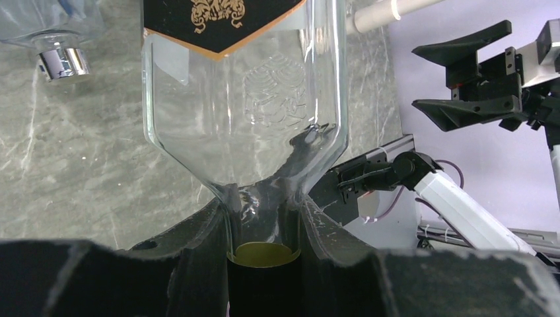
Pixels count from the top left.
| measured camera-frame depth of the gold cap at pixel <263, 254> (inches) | 4.4 |
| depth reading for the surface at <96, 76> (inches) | 12.0 |
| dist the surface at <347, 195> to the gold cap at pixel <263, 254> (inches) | 20.2 |
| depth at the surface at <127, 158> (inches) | 12.7 |
